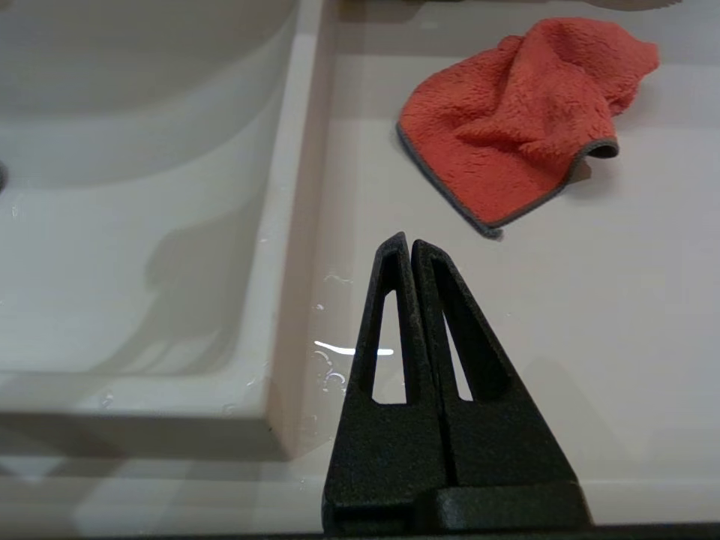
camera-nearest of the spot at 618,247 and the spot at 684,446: spot at 684,446
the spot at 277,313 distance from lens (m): 0.206
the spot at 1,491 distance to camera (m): 0.231
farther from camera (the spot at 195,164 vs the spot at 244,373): spot at 195,164
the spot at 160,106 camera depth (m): 0.402
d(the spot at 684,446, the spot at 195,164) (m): 0.351
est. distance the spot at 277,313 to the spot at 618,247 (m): 0.208
